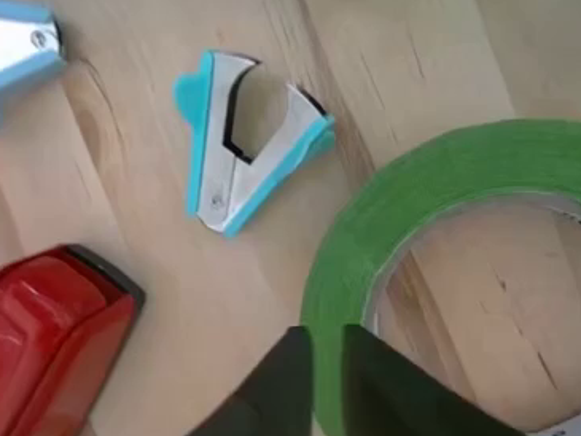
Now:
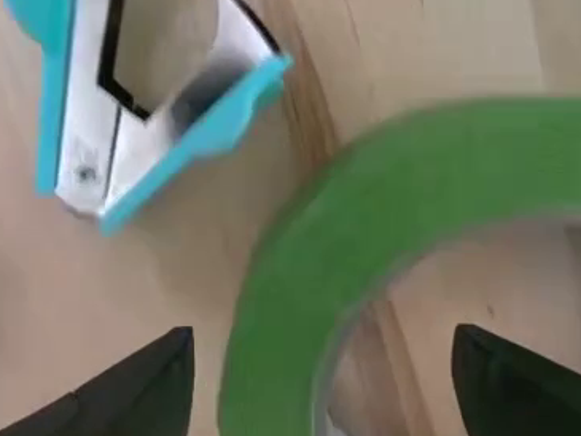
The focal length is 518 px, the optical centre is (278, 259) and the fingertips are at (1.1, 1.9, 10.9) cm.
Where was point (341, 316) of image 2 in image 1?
[376, 275]
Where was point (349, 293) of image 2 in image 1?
[380, 259]
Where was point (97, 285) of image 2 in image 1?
[222, 274]
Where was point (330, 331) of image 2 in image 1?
[369, 286]
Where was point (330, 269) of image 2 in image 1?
[366, 244]
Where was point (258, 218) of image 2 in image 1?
[324, 223]
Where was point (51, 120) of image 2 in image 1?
[196, 170]
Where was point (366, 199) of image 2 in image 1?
[388, 199]
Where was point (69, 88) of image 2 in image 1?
[206, 149]
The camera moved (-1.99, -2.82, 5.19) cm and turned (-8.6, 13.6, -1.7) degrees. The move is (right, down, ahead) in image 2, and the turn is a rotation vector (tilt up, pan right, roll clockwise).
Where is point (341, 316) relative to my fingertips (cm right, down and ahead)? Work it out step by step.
Match in image 1: (376, 275)
Lens distortion: small
With the camera's turn undone = (376, 275) rotated by (8.6, -13.6, 1.7) degrees = (253, 198)
Disparity in y = 198 − 316 = -118 px
Pixels from centre = 198 − 259 = -61 px
Depth = (focal length × move down − pixels from centre × move ahead) / disparity = (518 × (-2.82) − (-61) × 5.19) / (-118) = (-1460.76 − (-316.59)) / (-118) = -1144.17 / (-118) = 9.7 cm
Right of the camera = (x − centre x) × depth / focal length = (341 − 278) × 9.7 / 518 = 1.2 cm
Down from the camera = (y − centre y) × depth / focal length = (316 − 259) × 9.7 / 518 = 1.1 cm
Offset = (right, down, depth) − fingertips = (1.2, 1.1, 9.7) − (1.1, 1.9, 10.9) = (0.1, -0.8, -1.2) cm
Would the fingertips close on that exact spot? maybe
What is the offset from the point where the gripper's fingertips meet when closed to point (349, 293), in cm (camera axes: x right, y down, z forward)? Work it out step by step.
Match in image 1: (380, 259)
Lens distortion: small
With the camera's turn undone = (380, 259) rotated by (8.6, -13.6, 1.7) degrees = (257, 182)
Disparity in y = 182 − 293 = -111 px
Pixels from centre = 182 − 259 = -77 px
Depth = (focal length × move down − pixels from centre × move ahead) / disparity = (518 × (-2.82) − (-77) × 5.19) / (-111) = (-1460.76 − (-399.63)) / (-111) = -1061.13 / (-111) = 9.6 cm
Right of the camera = (x − centre x) × depth / focal length = (349 − 278) × 9.6 / 518 = 1.3 cm
Down from the camera = (y − centre y) × depth / focal length = (293 − 259) × 9.6 / 518 = 0.6 cm
Offset = (right, down, depth) − fingertips = (1.3, 0.6, 9.6) − (1.1, 1.9, 10.9) = (0.2, -1.3, -1.3) cm
Would the fingertips close on that exact spot? maybe
